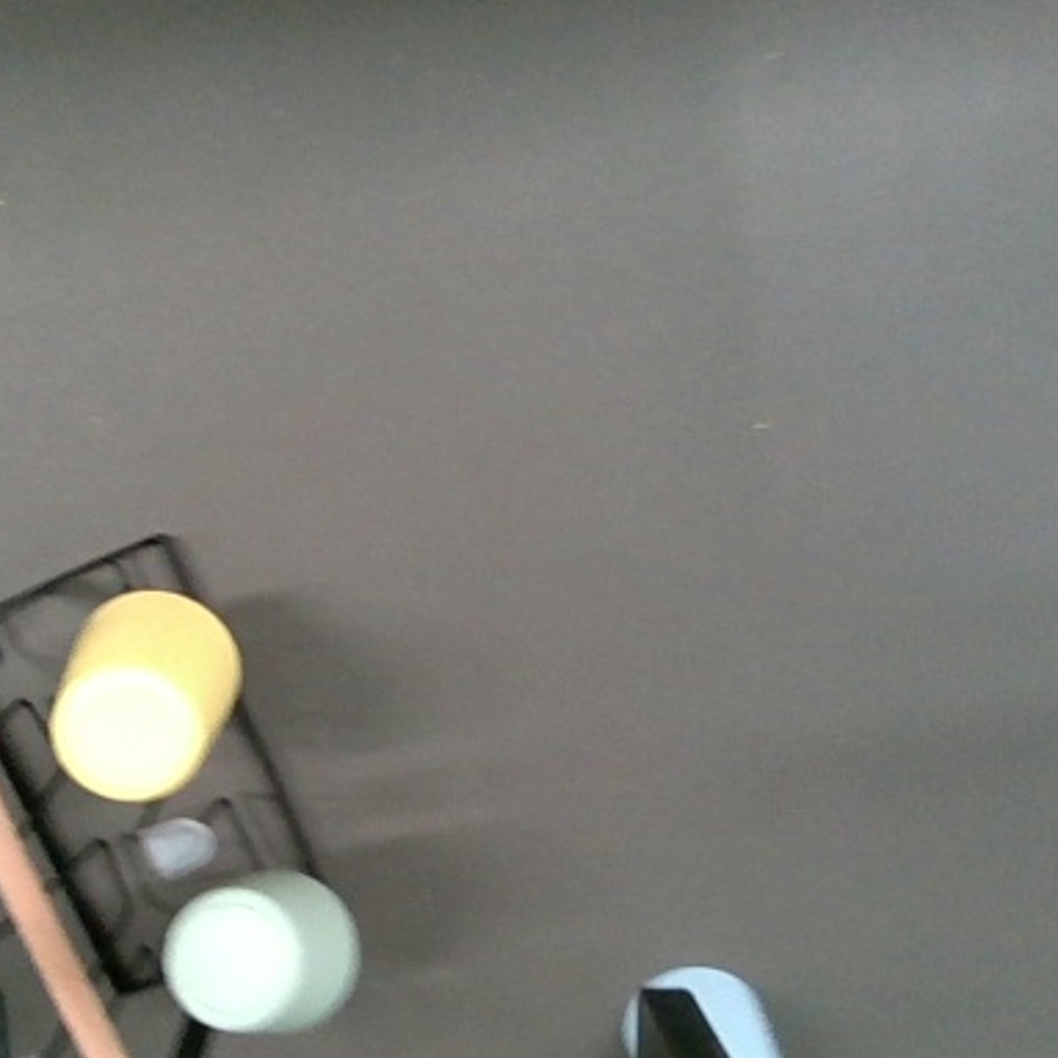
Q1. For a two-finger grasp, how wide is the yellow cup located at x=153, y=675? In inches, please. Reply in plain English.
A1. The yellow cup located at x=153, y=675 is approximately 2.6 inches in width.

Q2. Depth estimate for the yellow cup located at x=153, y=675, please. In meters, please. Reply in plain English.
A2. The distance from the camera to the yellow cup located at x=153, y=675 is 0.412 meters.

